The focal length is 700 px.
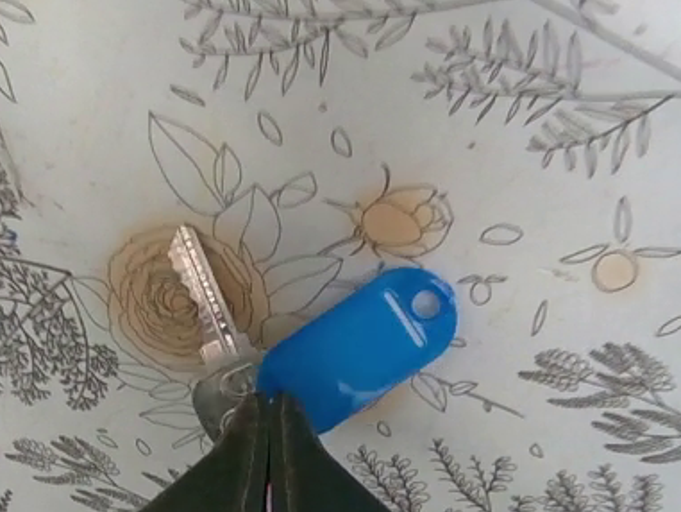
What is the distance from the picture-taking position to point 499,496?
0.180 m

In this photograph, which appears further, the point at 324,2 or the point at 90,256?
the point at 90,256

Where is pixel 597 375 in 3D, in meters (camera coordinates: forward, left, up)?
(0.166, -0.059, -0.028)

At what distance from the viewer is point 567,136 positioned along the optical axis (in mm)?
148

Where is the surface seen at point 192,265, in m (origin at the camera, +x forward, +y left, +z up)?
(0.163, 0.035, -0.002)

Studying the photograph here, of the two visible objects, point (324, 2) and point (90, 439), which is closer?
point (324, 2)

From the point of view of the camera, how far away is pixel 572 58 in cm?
14.3

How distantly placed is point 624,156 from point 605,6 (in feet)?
0.095

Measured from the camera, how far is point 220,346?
0.547ft

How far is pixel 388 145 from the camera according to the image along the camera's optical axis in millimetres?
152

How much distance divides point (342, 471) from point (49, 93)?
10.8 cm

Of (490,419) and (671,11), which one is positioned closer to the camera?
(671,11)

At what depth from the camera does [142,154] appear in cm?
15.6

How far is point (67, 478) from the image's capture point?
191 millimetres

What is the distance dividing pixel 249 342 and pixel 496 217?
0.211 feet

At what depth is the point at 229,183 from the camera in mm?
157

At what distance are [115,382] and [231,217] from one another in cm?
5.7

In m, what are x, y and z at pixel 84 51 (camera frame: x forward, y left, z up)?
(0.149, 0.055, 0.044)

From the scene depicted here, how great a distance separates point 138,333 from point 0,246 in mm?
40

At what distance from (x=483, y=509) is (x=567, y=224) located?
0.255 ft

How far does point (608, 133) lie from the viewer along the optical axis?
147 millimetres
